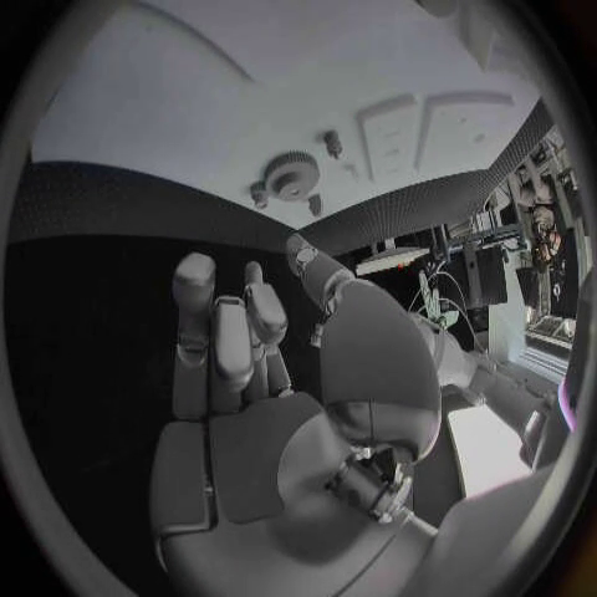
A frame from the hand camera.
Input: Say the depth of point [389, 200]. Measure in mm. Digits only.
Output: 270
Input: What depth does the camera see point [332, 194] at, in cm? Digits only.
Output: 22.6
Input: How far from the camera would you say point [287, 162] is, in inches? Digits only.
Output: 5.4
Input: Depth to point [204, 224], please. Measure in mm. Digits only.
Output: 225
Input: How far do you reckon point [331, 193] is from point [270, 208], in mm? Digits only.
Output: 91
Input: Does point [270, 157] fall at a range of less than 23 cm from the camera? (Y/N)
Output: Y.
